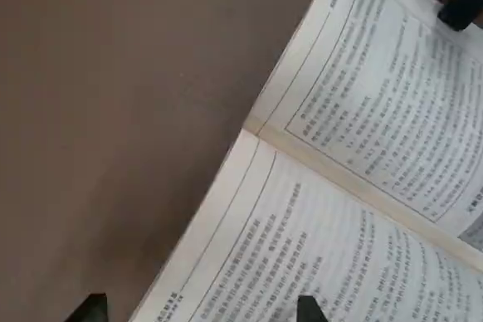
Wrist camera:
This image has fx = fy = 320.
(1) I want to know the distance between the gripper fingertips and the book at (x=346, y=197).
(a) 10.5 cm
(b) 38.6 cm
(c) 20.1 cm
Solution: a
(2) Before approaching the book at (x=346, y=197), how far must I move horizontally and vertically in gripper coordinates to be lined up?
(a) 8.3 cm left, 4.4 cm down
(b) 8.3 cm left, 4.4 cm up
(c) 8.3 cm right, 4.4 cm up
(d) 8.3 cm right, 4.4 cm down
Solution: c
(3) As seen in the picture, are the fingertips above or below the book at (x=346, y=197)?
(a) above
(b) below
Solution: b
